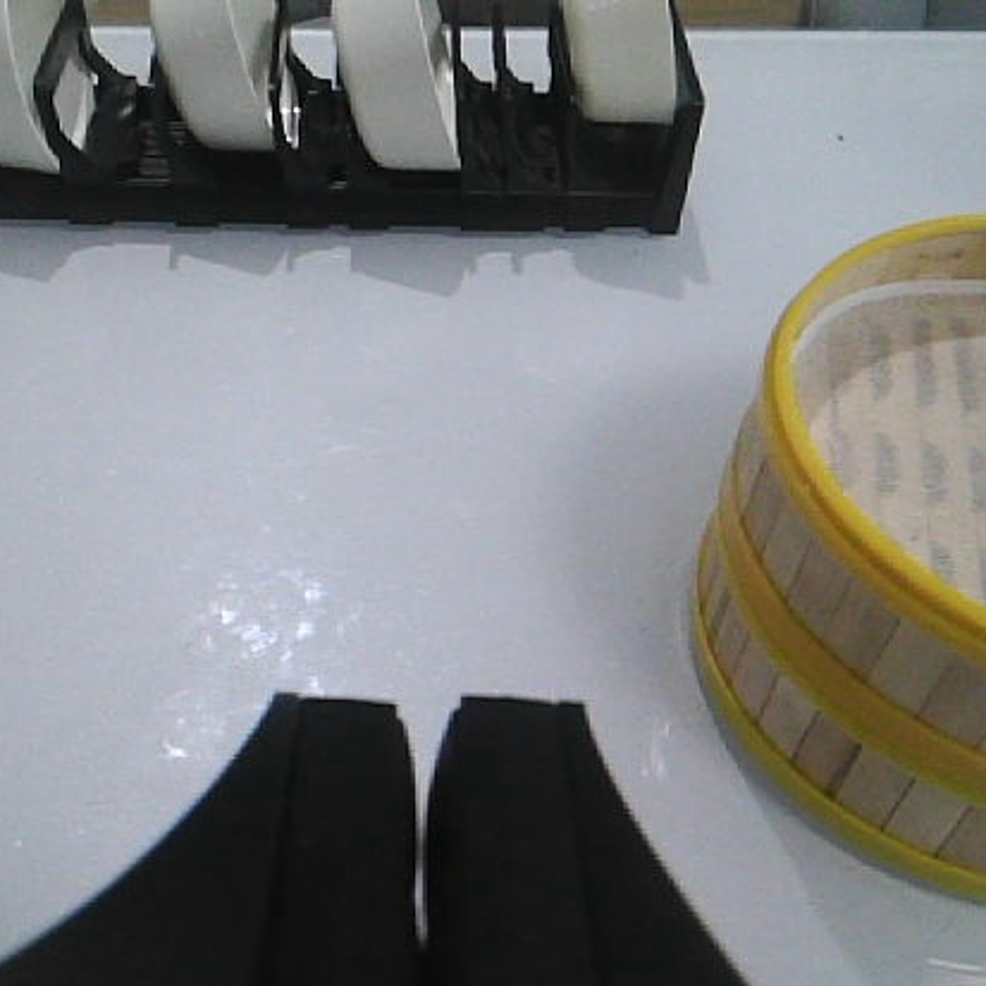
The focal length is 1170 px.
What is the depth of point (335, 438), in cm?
54.3
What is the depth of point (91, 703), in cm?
44.4
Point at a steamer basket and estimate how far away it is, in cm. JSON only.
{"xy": [939, 598], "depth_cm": 32.0}
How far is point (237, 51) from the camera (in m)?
0.59
